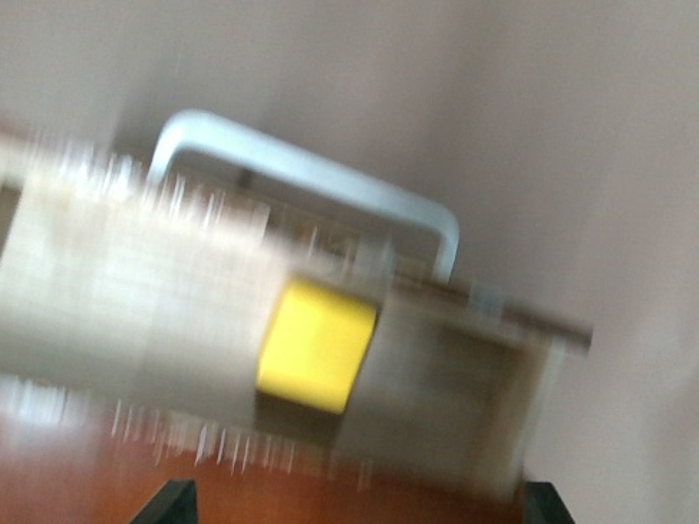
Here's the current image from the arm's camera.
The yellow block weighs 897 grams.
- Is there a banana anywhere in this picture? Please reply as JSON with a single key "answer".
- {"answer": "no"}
- Does the spot at x=353, y=356 or the spot at x=429, y=3 sit farther from the camera?
- The spot at x=429, y=3
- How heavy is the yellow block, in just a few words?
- 897 grams
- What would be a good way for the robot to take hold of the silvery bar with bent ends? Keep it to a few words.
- Grip across its long straight middle
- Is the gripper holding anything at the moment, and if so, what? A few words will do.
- Nothing that can be seen
